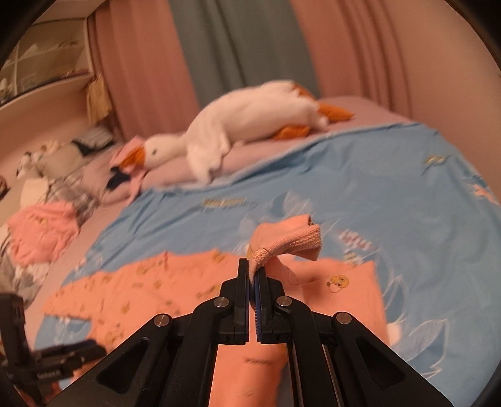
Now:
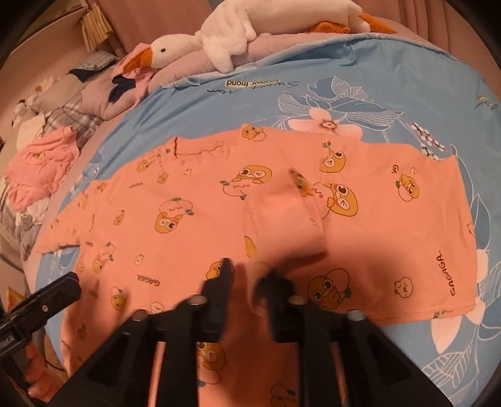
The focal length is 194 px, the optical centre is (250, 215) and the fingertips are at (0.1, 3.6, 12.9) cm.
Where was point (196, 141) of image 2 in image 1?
[180, 259]
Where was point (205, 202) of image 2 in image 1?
[188, 307]
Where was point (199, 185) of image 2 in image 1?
[184, 294]
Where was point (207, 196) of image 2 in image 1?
[189, 303]
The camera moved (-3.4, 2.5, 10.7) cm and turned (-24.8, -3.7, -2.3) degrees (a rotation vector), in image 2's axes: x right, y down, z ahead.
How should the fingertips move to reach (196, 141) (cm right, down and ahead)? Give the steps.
Match in image 1: (180, 259)
Lens distortion: too large to triangulate
Depth by eye ≈ 24.6 cm
Right of the camera ≈ -7.4 cm
Down from the camera ≈ -10.1 cm
From the fingertips = (right, down, depth) − fingertips = (-7.4, -10.1, 24.6) − (0.1, 3.6, 12.9) = (-7.5, -13.7, 11.7) cm
Would the fingertips close on that exact spot? no
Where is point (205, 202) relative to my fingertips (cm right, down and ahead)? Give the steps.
Match in image 1: (188, 307)
Lens distortion: too large to triangulate
Depth by eye ≈ 17.6 cm
Right of the camera = (x − centre x) × depth / focal length = (205 − 250) × 17.6 / 194 = -4.1 cm
Down from the camera = (y − centre y) × depth / focal length = (202 − 215) × 17.6 / 194 = -1.2 cm
From the fingertips = (right, down, depth) − fingertips = (-4.1, -1.2, 17.6) − (0.1, 3.6, 12.9) = (-4.2, -4.8, 4.7) cm
Would the fingertips close on that exact spot? no
